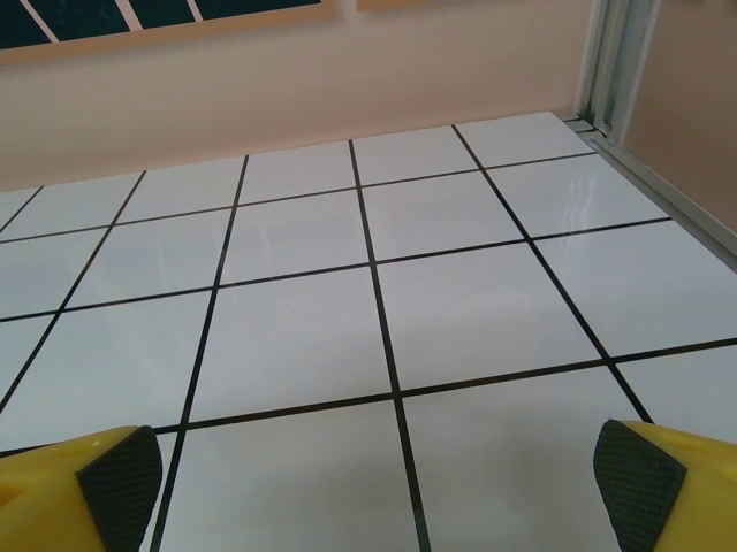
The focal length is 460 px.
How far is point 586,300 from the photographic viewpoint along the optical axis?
9.63 inches

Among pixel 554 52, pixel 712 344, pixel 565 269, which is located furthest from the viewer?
pixel 554 52

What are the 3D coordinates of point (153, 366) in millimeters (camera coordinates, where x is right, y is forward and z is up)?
(-114, 240, -45)

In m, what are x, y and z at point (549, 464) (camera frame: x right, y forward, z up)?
(0.072, 0.179, -0.072)

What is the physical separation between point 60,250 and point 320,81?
0.877 feet

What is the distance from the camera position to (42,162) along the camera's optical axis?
0.44 metres

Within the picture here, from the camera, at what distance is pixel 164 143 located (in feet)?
1.46

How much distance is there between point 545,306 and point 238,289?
0.18m

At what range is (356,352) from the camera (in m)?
0.23

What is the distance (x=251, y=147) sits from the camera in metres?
0.46

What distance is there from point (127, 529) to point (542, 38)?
1.635 feet

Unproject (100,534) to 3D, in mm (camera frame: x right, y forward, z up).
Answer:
(-44, 75, -42)

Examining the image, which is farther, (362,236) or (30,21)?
(30,21)

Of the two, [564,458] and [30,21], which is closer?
[564,458]

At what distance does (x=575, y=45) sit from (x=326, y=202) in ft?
1.00

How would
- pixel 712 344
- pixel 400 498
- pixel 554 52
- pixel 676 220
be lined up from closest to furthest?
pixel 400 498, pixel 712 344, pixel 676 220, pixel 554 52

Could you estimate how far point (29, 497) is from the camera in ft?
0.21

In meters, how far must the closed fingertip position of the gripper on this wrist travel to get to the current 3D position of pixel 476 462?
0.11

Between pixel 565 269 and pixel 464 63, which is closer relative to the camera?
pixel 565 269

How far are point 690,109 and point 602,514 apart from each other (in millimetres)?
336

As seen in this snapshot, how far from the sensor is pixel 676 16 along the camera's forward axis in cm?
36.7

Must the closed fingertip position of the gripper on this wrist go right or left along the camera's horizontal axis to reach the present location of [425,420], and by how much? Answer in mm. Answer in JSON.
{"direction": "right", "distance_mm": 23}

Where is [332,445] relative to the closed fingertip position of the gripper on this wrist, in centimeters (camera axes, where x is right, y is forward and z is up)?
(-1.7, 10.1, -3.6)

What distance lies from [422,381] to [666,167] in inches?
12.00

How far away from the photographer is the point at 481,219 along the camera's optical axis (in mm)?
314

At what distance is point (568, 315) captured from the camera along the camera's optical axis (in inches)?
9.34

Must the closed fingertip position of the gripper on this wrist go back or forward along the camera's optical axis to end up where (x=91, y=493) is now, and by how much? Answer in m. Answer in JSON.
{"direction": "back", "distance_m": 0.021}
